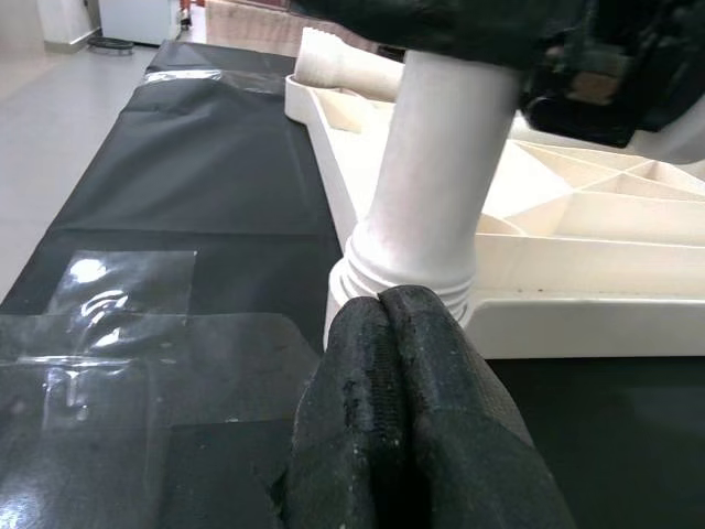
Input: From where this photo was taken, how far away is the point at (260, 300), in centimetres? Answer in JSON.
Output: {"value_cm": 21.5}
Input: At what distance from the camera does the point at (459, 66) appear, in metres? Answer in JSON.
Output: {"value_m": 0.110}
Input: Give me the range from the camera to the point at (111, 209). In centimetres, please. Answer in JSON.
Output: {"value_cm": 25.9}
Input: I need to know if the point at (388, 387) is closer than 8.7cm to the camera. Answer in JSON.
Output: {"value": true}
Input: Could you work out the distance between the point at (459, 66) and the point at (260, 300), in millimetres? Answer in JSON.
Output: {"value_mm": 145}
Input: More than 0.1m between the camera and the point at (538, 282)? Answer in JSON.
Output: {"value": true}
